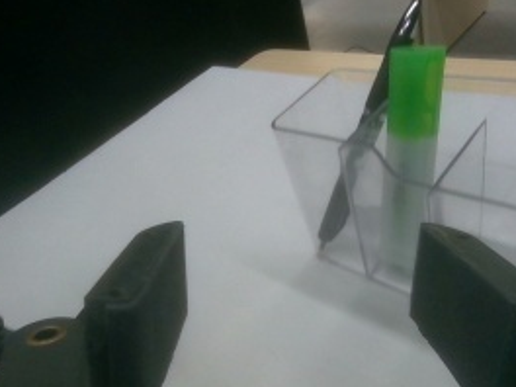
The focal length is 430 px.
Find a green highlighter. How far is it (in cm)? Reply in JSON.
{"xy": [415, 67], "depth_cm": 19.1}
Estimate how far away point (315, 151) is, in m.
0.207
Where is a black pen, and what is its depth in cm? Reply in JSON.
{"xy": [339, 217], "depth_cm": 23.3}
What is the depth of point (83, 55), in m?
1.091
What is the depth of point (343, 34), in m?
2.315
